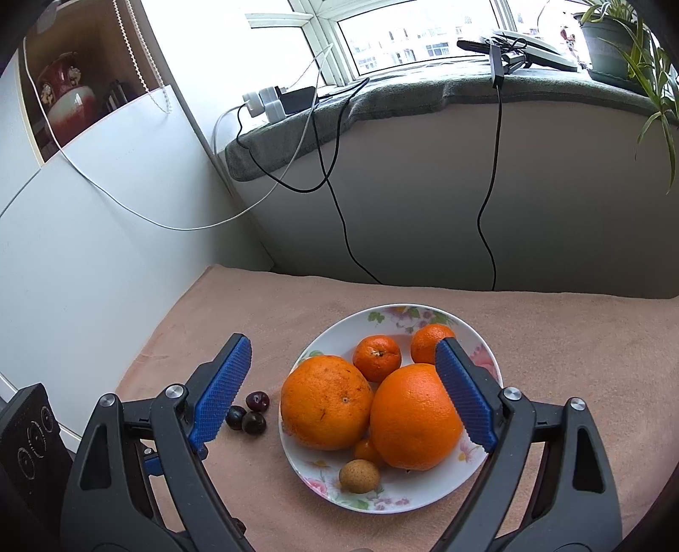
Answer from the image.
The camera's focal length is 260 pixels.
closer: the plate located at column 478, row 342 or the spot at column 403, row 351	plate located at column 478, row 342
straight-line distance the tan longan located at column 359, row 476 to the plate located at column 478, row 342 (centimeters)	13.1
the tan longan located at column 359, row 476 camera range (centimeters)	12.6
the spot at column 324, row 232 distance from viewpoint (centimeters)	48.5
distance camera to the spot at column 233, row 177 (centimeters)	47.2
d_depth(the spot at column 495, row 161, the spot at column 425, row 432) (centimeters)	10.6
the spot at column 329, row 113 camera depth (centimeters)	31.5
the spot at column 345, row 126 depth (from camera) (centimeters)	31.1
